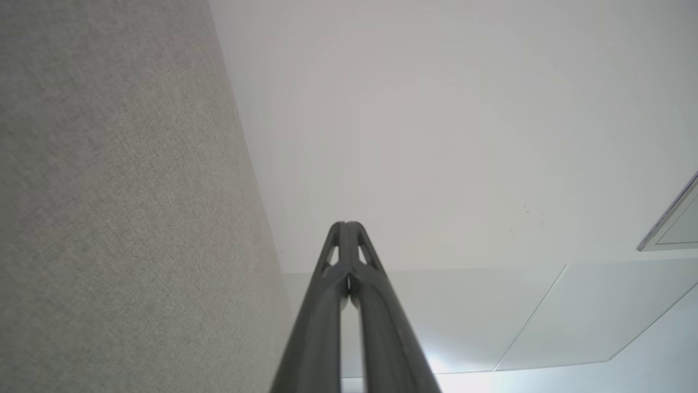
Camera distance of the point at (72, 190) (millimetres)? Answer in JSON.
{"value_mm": 134}
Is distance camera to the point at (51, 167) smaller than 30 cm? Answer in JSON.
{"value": true}
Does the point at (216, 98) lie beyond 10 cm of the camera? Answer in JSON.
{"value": true}
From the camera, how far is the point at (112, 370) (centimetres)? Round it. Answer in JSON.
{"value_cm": 15}
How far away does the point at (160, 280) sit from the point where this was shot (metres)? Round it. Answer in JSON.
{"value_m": 0.19}
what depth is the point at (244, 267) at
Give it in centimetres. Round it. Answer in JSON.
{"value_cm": 34}
